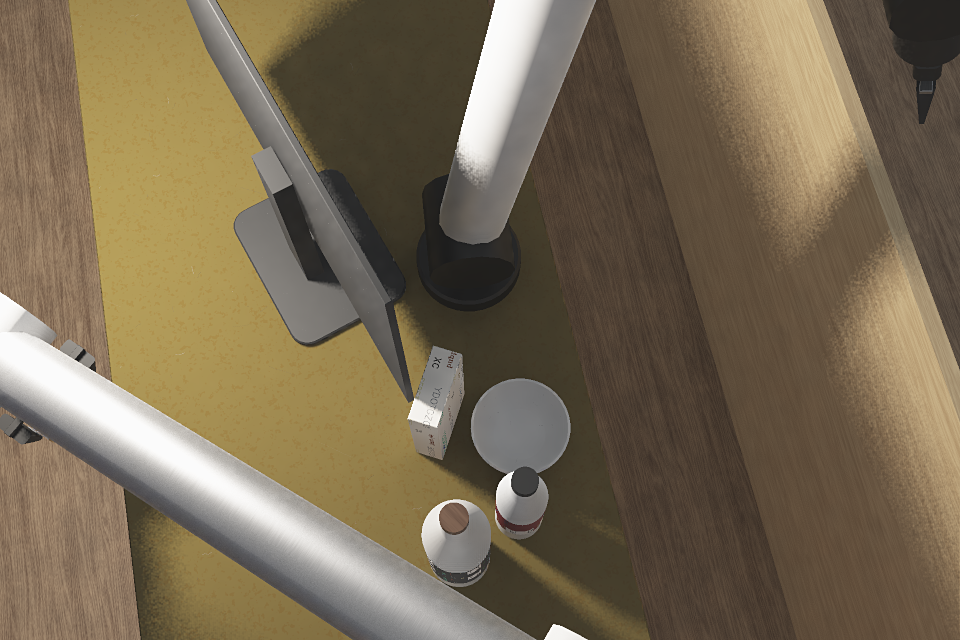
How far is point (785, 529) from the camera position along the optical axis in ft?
6.279

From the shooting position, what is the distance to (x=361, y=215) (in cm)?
154.9

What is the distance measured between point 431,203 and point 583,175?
3.001 feet

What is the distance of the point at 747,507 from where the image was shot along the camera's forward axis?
2053 millimetres

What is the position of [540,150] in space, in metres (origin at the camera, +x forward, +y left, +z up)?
(2.290, -0.123, 0.344)

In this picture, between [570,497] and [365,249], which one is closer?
[570,497]

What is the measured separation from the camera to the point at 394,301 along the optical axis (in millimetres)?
1513

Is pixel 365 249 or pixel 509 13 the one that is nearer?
pixel 509 13

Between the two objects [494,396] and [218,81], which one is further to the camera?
[218,81]

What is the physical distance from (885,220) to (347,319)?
2.239 feet

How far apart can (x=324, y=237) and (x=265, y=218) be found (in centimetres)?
32.5

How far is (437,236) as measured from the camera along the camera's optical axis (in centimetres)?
139.0

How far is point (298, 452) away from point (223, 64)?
1.614 ft

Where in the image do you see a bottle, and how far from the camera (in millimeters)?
[457,542], 1179 millimeters

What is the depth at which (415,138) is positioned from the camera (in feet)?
5.244

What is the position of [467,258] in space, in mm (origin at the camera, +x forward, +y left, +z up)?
(1363, 15, 74)

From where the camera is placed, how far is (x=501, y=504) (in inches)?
50.45

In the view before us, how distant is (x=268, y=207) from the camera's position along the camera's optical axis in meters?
1.553
